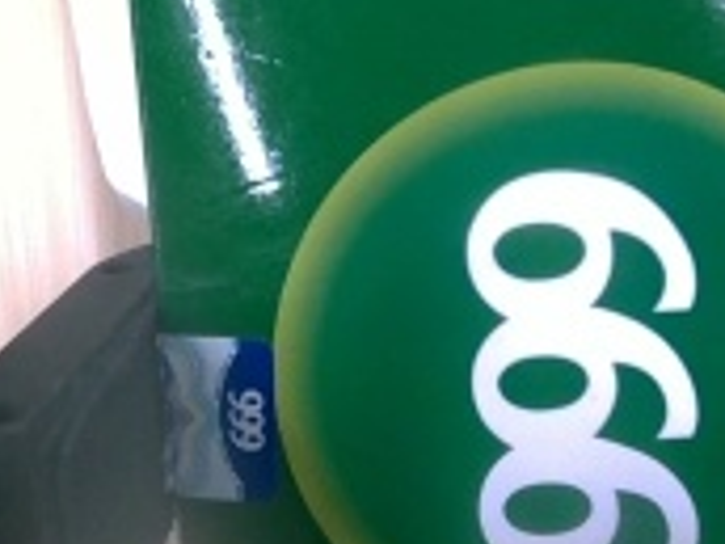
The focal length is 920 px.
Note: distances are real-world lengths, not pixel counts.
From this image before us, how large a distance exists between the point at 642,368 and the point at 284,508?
35 mm

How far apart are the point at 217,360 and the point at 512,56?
0.123 feet

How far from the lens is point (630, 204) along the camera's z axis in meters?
0.075

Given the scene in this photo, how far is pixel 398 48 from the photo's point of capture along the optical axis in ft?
0.252

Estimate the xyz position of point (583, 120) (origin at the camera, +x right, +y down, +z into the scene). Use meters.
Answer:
(0.019, -0.013, 0.075)

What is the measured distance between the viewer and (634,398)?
3.06 inches

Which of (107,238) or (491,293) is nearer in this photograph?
(491,293)

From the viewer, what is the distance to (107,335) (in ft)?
0.266

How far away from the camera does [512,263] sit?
0.077m

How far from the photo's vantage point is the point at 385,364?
0.081 m

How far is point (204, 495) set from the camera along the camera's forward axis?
3.46 inches

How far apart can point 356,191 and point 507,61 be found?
17mm

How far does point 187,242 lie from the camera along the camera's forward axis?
3.29 inches

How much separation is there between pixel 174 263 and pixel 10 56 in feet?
1.071

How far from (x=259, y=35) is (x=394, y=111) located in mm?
13

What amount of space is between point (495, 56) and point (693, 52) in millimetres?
17

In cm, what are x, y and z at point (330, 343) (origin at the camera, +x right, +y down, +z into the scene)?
(-0.2, 0.6, 8.1)

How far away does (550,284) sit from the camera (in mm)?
77

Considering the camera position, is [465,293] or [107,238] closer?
[465,293]

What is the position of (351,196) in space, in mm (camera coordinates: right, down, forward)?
(-1, -7, 79)
